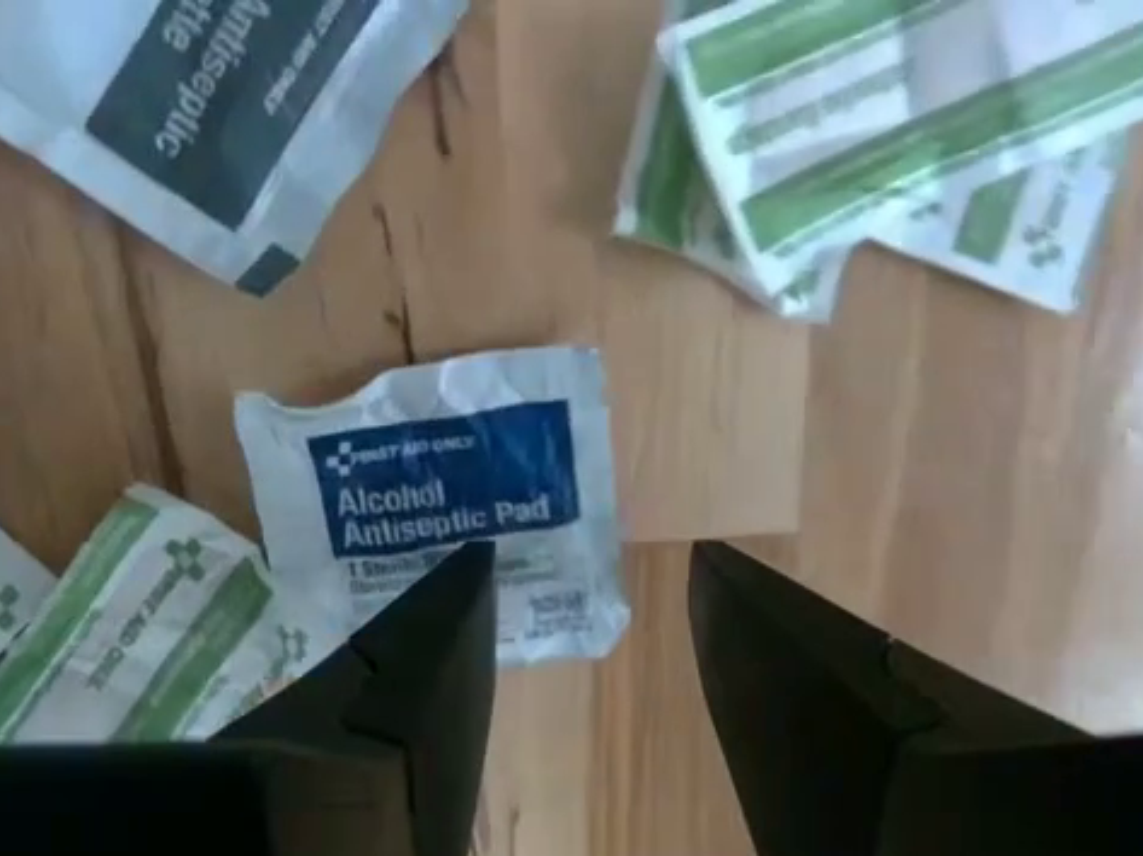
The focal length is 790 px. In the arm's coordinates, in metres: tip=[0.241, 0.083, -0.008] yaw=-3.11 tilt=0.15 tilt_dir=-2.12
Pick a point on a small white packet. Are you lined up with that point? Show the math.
Small white packet: at (457, 458)
Going straight down, the gripper lands at: (599, 557)
Error right in the image: about -0.020 m
Error up in the image: about 0.016 m
Image right, in the arm's axes = (cos(yaw), sin(yaw)) = (cos(-3.11), sin(-3.11)) = (-1.000, -0.032)
Image up, in the arm's axes = (-sin(yaw), cos(yaw)) = (0.032, -1.000)
Move = error right * image right + error up * image up = -0.020 * (-1.000, -0.032) + 0.016 * (0.032, -1.000) = (0.021, -0.015) m
Target = tip + move = (0.241, 0.083) + (0.021, -0.015) = (0.262, 0.068) m
Length of the move = sqrt(0.021^2 + (-0.015)^2) = 0.026 m
Lined up (within 0.02 m)? 0.026 >= 0.02, so no
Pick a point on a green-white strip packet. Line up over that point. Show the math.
Green-white strip packet: at (871, 105)
Going straight down, the gripper lands at: (599, 557)
Error right in the image: about 0.033 m
Error up in the image: about 0.062 m
Image right, in the arm's axes = (cos(yaw), sin(yaw)) = (cos(-3.11), sin(-3.11)) = (-1.000, -0.032)
Image up, in the arm's axes = (-sin(yaw), cos(yaw)) = (0.032, -1.000)
Move = error right * image right + error up * image up = 0.033 * (-1.000, -0.032) + 0.062 * (0.032, -1.000) = (-0.031, -0.063) m
Target = tip + move = (0.241, 0.083) + (-0.031, -0.063) = (0.210, 0.020) m
Length of the move = sqrt((-0.031)^2 + (-0.063)^2) = 0.070 m
Lined up before the move (within 0.02 m)? 0.070 >= 0.02, so no
